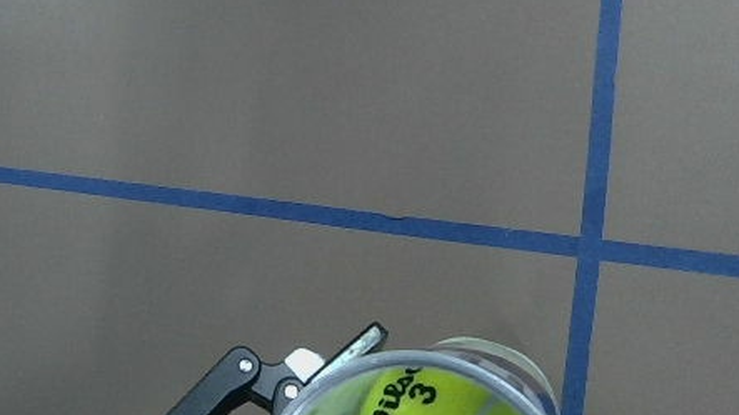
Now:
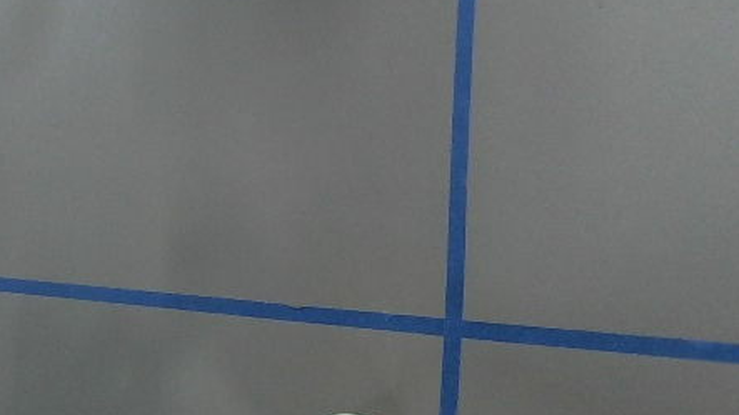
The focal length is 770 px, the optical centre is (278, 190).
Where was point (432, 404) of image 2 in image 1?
[558, 334]
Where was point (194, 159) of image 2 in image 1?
[279, 44]
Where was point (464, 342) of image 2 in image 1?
[603, 265]
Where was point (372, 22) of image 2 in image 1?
out of view
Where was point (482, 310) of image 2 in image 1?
[627, 230]
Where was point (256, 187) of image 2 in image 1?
[353, 78]
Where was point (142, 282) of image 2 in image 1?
[208, 182]
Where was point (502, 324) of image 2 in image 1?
[650, 245]
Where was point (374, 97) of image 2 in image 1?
out of view
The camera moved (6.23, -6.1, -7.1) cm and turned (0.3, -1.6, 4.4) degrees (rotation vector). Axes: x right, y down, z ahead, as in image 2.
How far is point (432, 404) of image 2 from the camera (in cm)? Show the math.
In image 1: (558, 334)
Lens distortion: small
Corrected for the turn = (558, 334) rotated by (-0.3, 1.6, -4.4) degrees = (593, 317)
Shift in x = 593 - 432 = 161 px
Pixels from centre = 593 - 278 = 315 px
Depth = (focal length * move right - pixels from centre * move ahead) / shift = (770 * 6.23 - 315 * (-7.1)) / 161 = (4797.1 - (-2236.5)) / 161 = 7033.6 / 161 = 43.7 cm
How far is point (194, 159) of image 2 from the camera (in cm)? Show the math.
In image 1: (279, 44)
Lens distortion: small
Corrected for the turn = (279, 44) rotated by (-0.3, 1.6, -4.4) degrees = (289, 48)
Shift in y = 48 - 159 = -111 px
Pixels from centre = 48 - 190 = -142 px
Depth = (focal length * move down - pixels from centre * move ahead) / shift = (770 * (-6.1) - (-142) * (-7.1)) / (-111) = (-4697 - 1008.2) / (-111) = -5705.2 / (-111) = 51.4 cm
